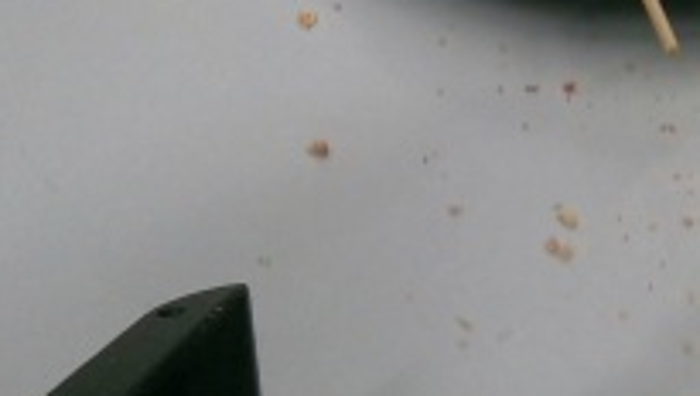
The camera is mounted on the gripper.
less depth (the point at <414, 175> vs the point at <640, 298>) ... The point at <640, 298>
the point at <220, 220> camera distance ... 15.2 cm
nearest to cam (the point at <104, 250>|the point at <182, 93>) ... The point at <104, 250>
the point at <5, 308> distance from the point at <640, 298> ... 11.5 cm
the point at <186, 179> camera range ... 15.9 cm
